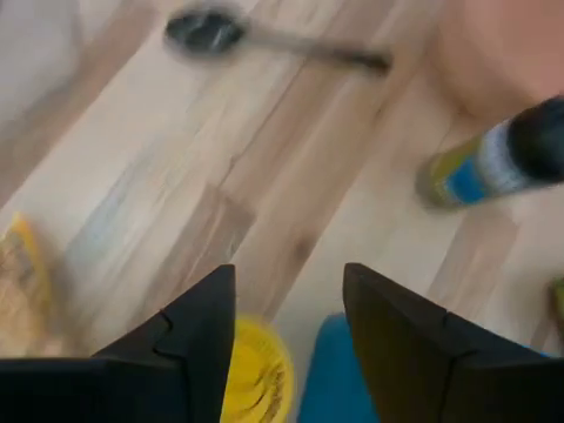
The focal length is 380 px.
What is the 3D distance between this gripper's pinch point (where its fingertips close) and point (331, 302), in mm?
158

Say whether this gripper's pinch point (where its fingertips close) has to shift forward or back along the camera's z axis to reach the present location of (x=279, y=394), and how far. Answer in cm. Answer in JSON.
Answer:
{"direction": "forward", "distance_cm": 2.5}

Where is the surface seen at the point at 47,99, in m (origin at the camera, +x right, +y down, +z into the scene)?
(-0.150, -0.072, 0.235)

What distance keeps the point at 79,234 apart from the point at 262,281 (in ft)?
0.388

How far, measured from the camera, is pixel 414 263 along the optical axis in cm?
28.0

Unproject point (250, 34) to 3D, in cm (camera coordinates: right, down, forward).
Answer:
(-2.3, -13.0, 28.0)

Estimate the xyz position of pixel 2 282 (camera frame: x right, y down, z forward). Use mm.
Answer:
(-134, 34, 174)

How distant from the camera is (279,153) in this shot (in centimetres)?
26.9

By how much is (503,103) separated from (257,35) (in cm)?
17.6

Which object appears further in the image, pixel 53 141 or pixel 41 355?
pixel 53 141

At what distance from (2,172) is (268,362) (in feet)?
0.660

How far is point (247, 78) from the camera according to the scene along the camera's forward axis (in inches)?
10.74

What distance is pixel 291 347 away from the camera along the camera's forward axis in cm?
24.8

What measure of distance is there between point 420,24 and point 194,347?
339 millimetres

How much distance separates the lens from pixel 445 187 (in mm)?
261

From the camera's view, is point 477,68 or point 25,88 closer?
point 25,88

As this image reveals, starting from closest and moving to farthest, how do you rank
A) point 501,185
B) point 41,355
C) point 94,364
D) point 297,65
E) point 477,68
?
point 94,364 < point 41,355 < point 501,185 < point 477,68 < point 297,65

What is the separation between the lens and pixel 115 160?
0.785 feet

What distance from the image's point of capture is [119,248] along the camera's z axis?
0.757 ft

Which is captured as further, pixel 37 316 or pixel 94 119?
pixel 94 119

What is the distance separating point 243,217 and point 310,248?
0.166 feet

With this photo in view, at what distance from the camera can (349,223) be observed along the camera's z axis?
273mm

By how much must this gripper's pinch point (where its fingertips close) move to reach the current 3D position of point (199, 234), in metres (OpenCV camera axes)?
(-0.058, -0.005, 0.135)

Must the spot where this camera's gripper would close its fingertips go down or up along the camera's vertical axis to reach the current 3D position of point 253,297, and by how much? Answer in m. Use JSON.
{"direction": "down", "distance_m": 0.036}

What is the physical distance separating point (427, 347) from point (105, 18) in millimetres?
284

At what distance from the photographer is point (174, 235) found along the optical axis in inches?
9.47

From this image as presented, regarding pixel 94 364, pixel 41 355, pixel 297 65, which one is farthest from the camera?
pixel 297 65
